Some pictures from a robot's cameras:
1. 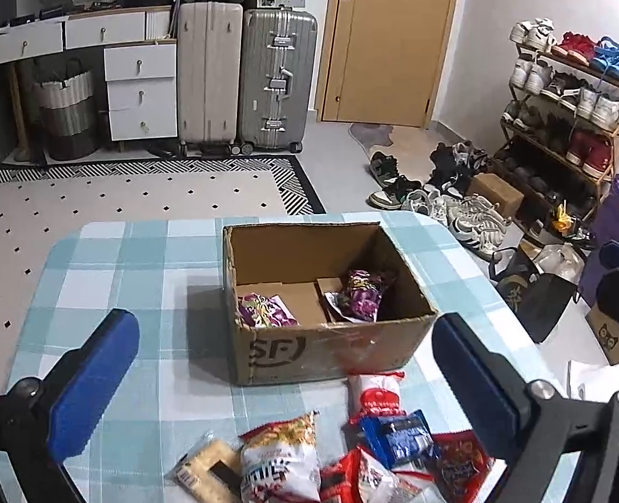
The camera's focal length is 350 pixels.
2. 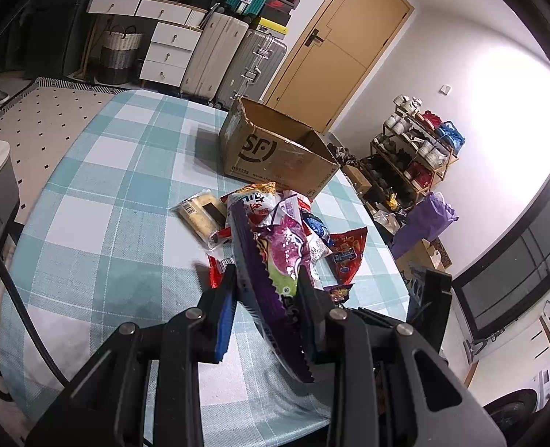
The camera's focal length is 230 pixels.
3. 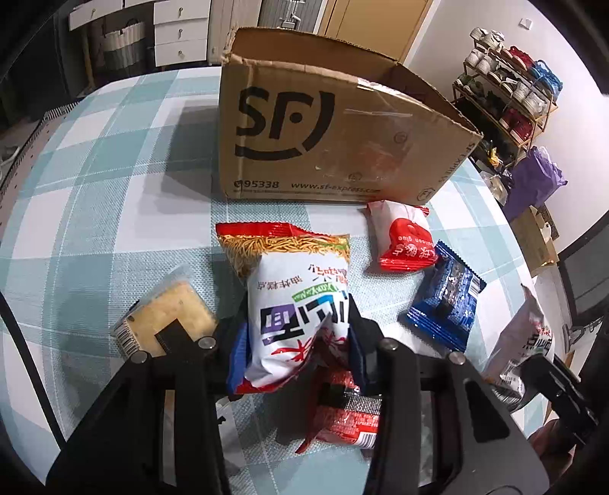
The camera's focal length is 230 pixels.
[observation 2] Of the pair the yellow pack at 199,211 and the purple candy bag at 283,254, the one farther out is the yellow pack.
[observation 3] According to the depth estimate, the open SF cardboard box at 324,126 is 123 mm from the camera.
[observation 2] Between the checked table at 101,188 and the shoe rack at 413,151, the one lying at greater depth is the shoe rack.
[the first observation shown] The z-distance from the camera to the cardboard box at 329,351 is 335 mm.
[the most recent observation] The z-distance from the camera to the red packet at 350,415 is 94 mm.
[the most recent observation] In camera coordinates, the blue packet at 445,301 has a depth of 144 mm.
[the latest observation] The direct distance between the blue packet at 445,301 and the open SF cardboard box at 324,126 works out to 147 mm.
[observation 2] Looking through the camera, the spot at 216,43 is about 1197 mm away.
